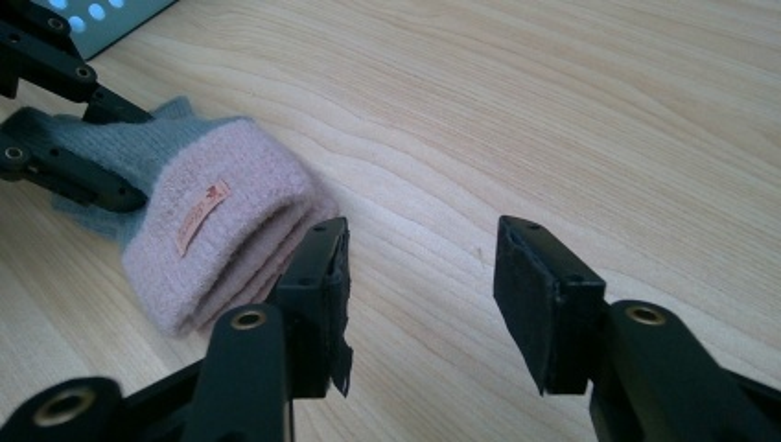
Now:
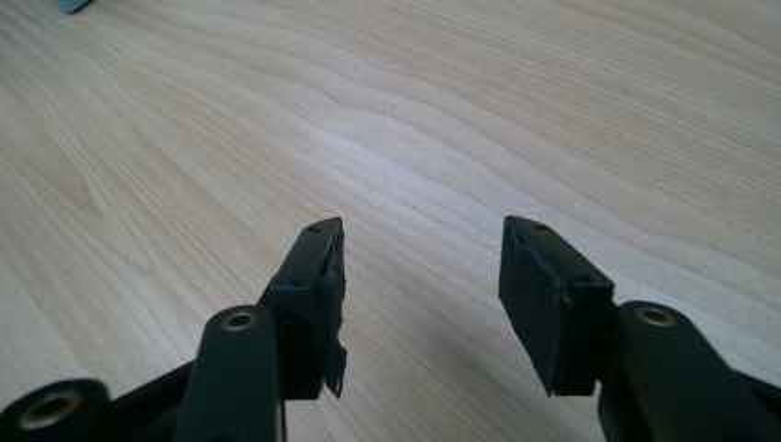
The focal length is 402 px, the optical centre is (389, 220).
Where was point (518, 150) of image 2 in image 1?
[478, 193]
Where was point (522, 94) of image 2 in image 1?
[482, 145]
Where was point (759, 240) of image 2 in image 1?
[668, 270]
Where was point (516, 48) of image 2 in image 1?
[479, 105]
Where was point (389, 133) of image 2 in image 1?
[370, 177]
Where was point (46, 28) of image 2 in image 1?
hidden
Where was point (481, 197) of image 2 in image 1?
[447, 234]
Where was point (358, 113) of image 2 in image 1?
[343, 158]
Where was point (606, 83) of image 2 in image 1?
[552, 138]
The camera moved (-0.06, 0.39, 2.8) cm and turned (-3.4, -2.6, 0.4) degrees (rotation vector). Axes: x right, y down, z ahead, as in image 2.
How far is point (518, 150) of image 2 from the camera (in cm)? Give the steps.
In image 1: (478, 193)
Lens distortion: small
Without the rotation = (478, 193) rotated by (3.4, 2.6, -0.4) degrees = (498, 168)
Shift in x = 498 - 518 = -20 px
Pixels from centre = 498 - 389 = 109 px
Depth = (focal length * move right - pixels from centre * move ahead) / shift = (402 * (-0.06) - 109 * 2.8) / (-20) = (-24.12 - 305.2) / (-20) = -329.32 / (-20) = 16.5 cm
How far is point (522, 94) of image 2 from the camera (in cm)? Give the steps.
In image 1: (482, 145)
Lens distortion: small
Without the rotation = (482, 145) rotated by (3.4, 2.6, -0.4) degrees = (502, 118)
Shift in y = 118 - 94 = 24 px
Pixels from centre = 118 - 220 = -102 px
Depth = (focal length * move down - pixels from centre * move ahead) / shift = (402 * 0.39 - (-102) * 2.8) / 24 = (156.78 - (-285.6)) / 24 = 442.38 / 24 = 18.4 cm
